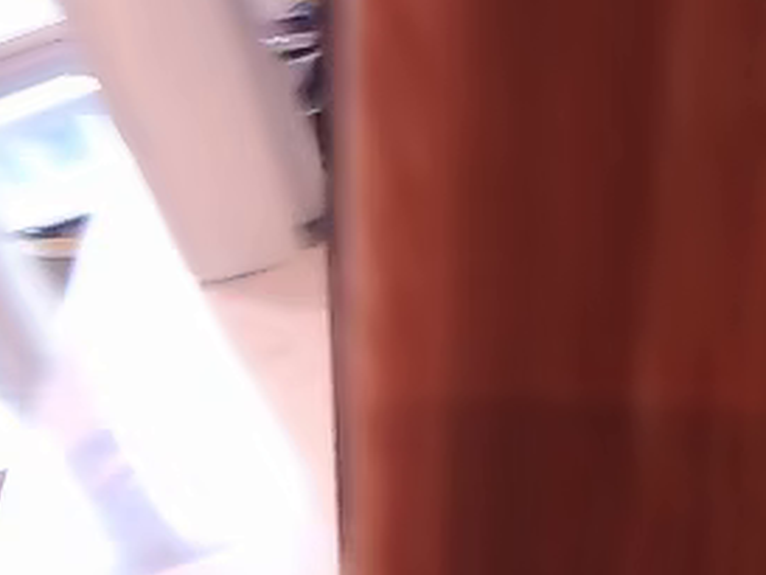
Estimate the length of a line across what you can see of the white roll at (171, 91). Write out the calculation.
Actual size ≈ 9.9 cm
Endpoints: (116, 119), (265, 47)
Apparent size = √((265 - 116)² + (119 - 47)²) = 165 px
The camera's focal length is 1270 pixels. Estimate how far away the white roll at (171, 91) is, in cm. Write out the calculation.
Depth = focal length · actual size / apparent size = 1270 · 9.9 / 165 = 76.2 cm
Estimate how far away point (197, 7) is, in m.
0.75
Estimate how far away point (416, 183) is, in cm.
8.0
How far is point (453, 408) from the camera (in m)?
0.09
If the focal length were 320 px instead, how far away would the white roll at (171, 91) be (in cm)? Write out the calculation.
Depth = focal length · actual size / apparent size = 320 · 9.9 / 165 = 19.2 cm
